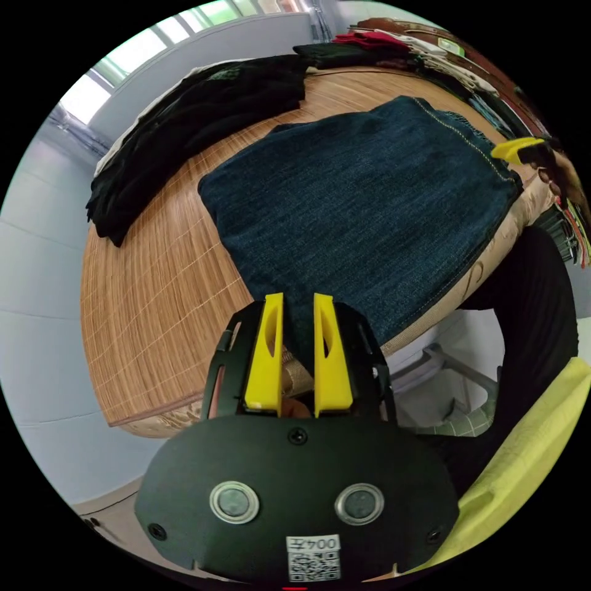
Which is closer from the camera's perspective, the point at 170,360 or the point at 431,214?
the point at 431,214

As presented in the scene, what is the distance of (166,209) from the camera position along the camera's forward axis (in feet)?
1.013

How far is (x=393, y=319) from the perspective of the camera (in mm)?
159

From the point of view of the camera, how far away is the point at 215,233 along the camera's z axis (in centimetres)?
26.1

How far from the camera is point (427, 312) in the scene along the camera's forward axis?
18.9 centimetres

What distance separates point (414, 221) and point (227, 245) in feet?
0.828

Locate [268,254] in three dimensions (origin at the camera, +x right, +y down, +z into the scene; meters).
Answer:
(-0.036, -0.058, 0.210)

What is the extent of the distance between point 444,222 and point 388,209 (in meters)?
0.081

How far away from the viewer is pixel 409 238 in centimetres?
17.9

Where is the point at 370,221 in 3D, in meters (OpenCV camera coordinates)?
(0.092, -0.100, 0.193)

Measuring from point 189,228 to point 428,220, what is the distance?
1.279 feet

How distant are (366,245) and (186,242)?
30.0 cm

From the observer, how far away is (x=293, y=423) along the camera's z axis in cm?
5.0

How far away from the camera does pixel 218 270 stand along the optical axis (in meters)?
0.248

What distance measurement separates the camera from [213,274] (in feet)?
0.818

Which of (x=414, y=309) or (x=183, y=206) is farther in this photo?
(x=183, y=206)

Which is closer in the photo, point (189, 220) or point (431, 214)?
point (431, 214)

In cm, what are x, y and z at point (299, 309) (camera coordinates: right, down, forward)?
(0.3, 0.9, 19.2)

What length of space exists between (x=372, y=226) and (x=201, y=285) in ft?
0.857

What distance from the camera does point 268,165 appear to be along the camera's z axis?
21.9 cm

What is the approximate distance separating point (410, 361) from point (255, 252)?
873 mm
